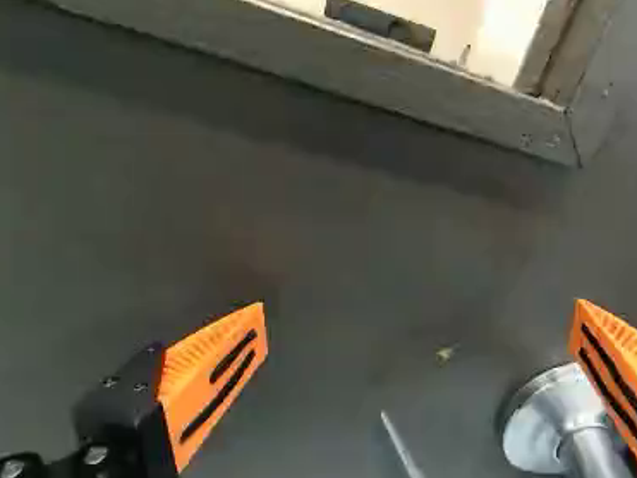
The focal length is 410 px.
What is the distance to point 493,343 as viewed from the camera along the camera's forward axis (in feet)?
0.660

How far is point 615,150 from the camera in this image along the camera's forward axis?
0.151 m

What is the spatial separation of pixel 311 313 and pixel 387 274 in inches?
1.58

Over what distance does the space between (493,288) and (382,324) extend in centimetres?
5.7

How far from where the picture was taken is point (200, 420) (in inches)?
5.99

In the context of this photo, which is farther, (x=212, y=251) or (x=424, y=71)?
(x=212, y=251)

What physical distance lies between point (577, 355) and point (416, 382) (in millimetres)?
84

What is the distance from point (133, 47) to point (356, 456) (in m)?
0.225

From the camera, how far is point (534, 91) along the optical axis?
14.9 cm

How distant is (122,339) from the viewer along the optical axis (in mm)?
210

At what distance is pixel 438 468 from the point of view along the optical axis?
24.4 cm

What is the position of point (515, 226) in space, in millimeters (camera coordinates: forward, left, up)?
(171, -88, 5)

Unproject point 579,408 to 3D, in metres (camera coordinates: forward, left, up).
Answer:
(0.204, -0.141, -0.094)

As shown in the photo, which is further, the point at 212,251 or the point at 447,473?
the point at 447,473

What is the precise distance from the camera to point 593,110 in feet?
0.457

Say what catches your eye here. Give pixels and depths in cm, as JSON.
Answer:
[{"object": "small pale chip", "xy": [443, 351], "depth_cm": 20.5}]

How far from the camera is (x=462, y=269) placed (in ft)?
0.600

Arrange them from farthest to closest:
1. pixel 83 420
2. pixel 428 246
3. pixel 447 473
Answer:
pixel 447 473 → pixel 428 246 → pixel 83 420
